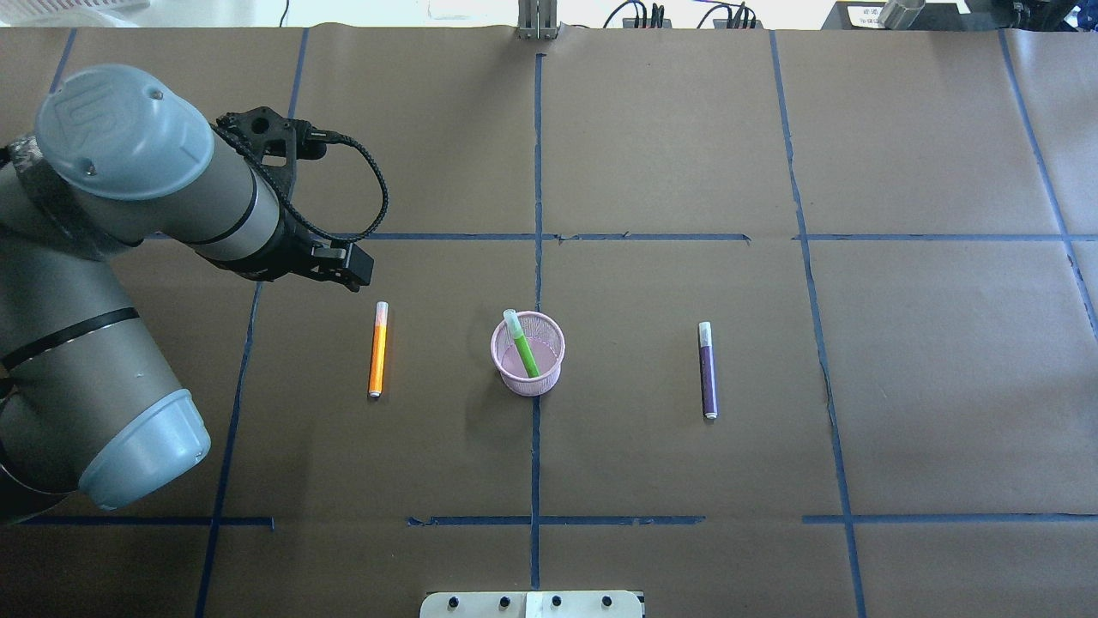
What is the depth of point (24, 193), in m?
0.339
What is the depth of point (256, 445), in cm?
78.7
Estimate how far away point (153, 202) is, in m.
0.360
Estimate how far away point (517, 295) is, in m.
0.865
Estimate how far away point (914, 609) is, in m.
0.726
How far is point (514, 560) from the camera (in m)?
0.738
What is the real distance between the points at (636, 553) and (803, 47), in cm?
86.6
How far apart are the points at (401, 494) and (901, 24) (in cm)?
114.3
